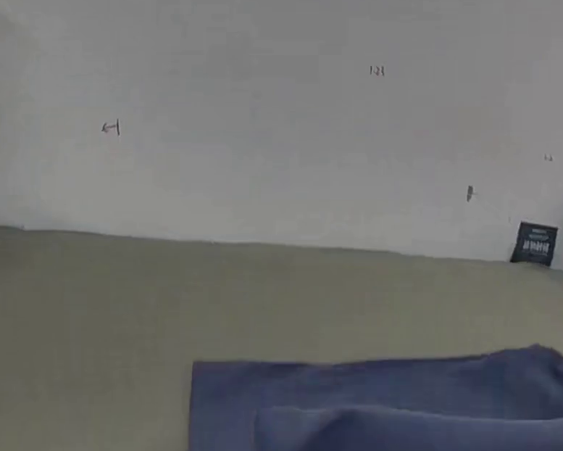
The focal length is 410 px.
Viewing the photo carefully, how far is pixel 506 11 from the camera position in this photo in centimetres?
96.5

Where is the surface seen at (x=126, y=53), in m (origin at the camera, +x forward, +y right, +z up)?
(0.900, -0.364, 0.425)

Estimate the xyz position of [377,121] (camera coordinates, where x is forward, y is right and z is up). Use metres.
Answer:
(1.024, 0.243, 0.271)

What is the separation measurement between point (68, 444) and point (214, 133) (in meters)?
0.785

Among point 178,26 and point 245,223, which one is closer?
point 178,26

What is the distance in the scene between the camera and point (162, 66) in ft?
3.023

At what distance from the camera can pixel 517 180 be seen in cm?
112.0

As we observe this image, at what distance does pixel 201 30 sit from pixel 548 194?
111.8 cm

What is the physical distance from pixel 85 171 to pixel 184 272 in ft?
1.380

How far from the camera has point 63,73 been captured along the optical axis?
2.923 feet

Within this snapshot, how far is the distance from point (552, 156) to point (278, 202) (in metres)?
0.872

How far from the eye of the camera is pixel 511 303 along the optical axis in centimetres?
81.4

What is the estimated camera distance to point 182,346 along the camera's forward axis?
0.541 m

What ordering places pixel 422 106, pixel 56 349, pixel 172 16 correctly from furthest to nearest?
pixel 422 106 > pixel 172 16 > pixel 56 349

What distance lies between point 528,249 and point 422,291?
0.626 m

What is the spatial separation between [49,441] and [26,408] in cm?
6.6

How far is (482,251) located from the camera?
46.13 inches

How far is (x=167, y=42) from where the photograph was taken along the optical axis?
35.67 inches

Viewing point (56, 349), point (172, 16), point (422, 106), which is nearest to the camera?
point (56, 349)

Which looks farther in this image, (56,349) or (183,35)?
(183,35)

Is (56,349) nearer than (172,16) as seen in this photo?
Yes

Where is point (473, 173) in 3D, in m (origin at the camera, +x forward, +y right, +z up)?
(1.097, 0.545, 0.162)

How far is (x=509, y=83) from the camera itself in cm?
102.9
